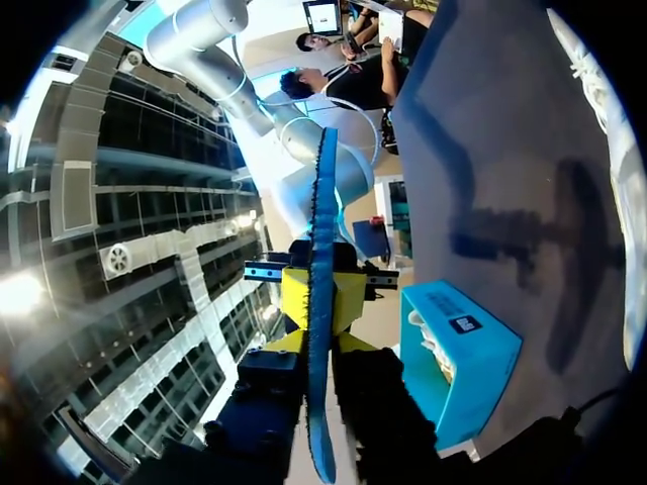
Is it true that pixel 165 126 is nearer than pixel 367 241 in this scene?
No

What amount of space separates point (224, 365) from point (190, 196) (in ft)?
16.82

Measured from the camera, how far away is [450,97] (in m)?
0.31

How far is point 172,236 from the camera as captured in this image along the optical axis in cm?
451.2

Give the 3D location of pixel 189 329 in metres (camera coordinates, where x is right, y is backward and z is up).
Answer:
(-3.297, -4.342, -2.060)

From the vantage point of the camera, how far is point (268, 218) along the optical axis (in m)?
2.28

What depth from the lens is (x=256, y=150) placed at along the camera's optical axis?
1660 millimetres

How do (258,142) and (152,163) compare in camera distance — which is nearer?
(258,142)

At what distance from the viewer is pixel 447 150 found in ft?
1.35

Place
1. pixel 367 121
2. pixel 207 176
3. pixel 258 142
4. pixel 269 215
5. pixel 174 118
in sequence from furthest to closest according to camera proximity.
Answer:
1. pixel 207 176
2. pixel 174 118
3. pixel 269 215
4. pixel 367 121
5. pixel 258 142

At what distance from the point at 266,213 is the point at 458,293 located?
2094mm

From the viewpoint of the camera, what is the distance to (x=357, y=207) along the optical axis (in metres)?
2.20

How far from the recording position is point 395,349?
1.69 meters

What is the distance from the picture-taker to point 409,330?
23.23 inches

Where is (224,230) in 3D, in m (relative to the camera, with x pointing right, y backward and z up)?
(-3.145, -6.495, 0.552)

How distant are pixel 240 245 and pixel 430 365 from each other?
24.416ft

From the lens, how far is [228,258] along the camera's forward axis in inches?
262.66

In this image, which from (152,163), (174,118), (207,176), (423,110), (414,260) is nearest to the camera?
(423,110)

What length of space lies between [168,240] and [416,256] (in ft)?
18.14

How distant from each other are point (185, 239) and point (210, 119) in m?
4.18

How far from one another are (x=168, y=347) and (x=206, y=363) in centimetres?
155.5

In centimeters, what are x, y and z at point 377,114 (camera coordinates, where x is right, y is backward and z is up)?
(56.3, -178.4, 132.9)

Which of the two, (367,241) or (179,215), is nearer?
(367,241)
